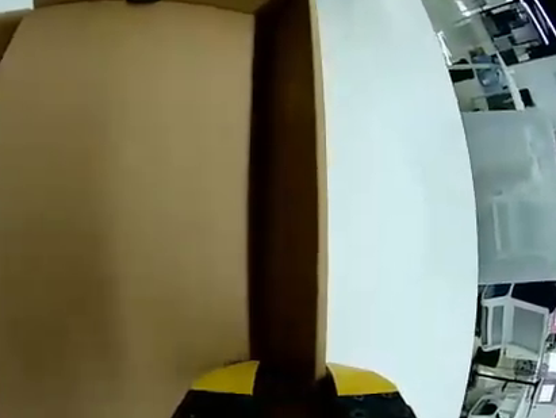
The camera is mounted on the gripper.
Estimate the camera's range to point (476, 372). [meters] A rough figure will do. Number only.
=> 2.30
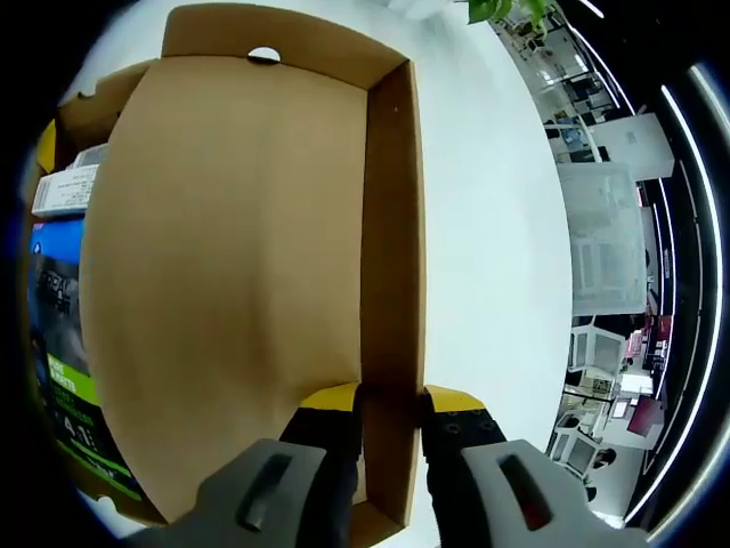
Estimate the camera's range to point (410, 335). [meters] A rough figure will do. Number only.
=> 0.11
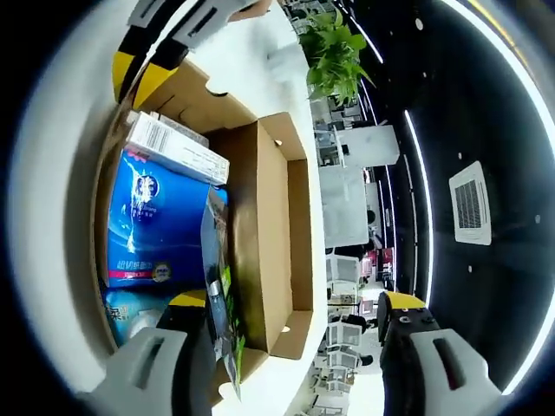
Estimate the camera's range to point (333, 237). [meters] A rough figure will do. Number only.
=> 1.08
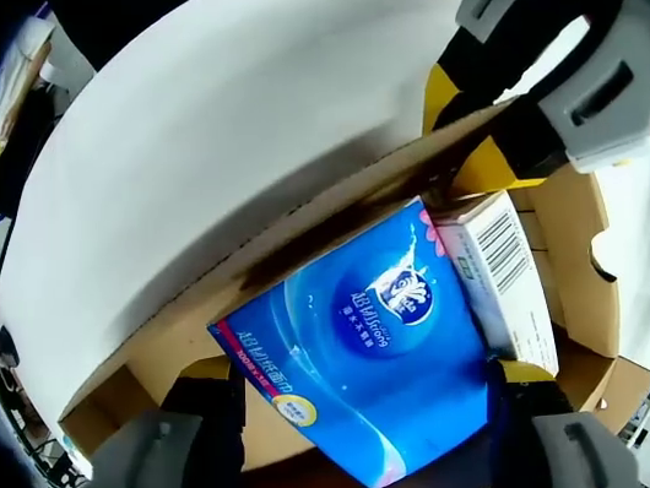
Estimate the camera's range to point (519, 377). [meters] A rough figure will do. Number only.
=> 0.07
